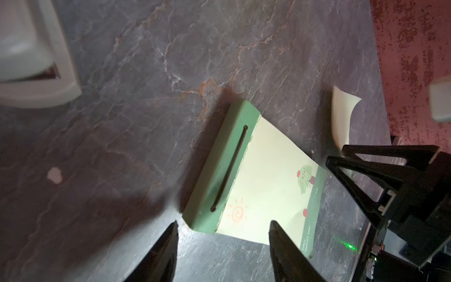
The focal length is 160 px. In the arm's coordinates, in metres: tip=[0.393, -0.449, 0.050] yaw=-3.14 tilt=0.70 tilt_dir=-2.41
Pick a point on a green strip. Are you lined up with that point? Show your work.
Green strip: at (201, 219)
Going straight down, the gripper lands at: (211, 218)
Gap right in the picture ≈ -0.008 m
Gap up in the picture ≈ 0.001 m
Picture right, in the arm's axes = (cos(yaw), sin(yaw)) = (cos(-3.14), sin(-3.14)) = (-1.000, -0.002)
Picture up, in the arm's axes = (-sin(yaw), cos(yaw)) = (0.002, -1.000)
Move = gap right × picture right + gap up × picture up = -0.008 × (-1.000, -0.002) + 0.001 × (0.002, -1.000) = (0.008, -0.001) m
New position = tip + move = (0.393, -0.449) + (0.008, -0.001) = (0.401, -0.450) m
Length of the move = √(0.008² + (-0.001)²) = 0.008 m
Lined up (within 0.02 m)? 0.008 < 0.02, so yes
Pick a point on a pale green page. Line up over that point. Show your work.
Pale green page: at (268, 195)
Going straight down, the gripper lands at: (211, 218)
Gap right in the picture ≈ 0.057 m
Gap up in the picture ≈ 0.004 m
Picture right, in the arm's axes = (cos(yaw), sin(yaw)) = (cos(-3.14), sin(-3.14)) = (-1.000, -0.002)
Picture up, in the arm's axes = (-sin(yaw), cos(yaw)) = (0.002, -1.000)
Move = gap right × picture right + gap up × picture up = 0.057 × (-1.000, -0.002) + 0.004 × (0.002, -1.000) = (-0.057, -0.004) m
New position = tip + move = (0.393, -0.449) + (-0.057, -0.004) = (0.336, -0.453) m
Length of the move = √((-0.057)² + (-0.004)²) = 0.057 m
Lined up before moving (within 0.02 m)? 0.057 ≥ 0.02, so no
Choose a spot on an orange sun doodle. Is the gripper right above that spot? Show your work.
Orange sun doodle: at (237, 215)
Going straight down, the gripper lands at: (211, 218)
Gap right in the picture ≈ 0.023 m
Gap up in the picture ≈ -0.005 m
Picture right, in the arm's axes = (cos(yaw), sin(yaw)) = (cos(-3.14), sin(-3.14)) = (-1.000, -0.002)
Picture up, in the arm's axes = (-sin(yaw), cos(yaw)) = (0.002, -1.000)
Move = gap right × picture right + gap up × picture up = 0.023 × (-1.000, -0.002) + (-0.005) × (0.002, -1.000) = (-0.023, 0.005) m
New position = tip + move = (0.393, -0.449) + (-0.023, 0.005) = (0.370, -0.444) m
Length of the move = √((-0.023)² + 0.005²) = 0.024 m
Lined up (within 0.02 m)? 0.024 ≥ 0.02, so no
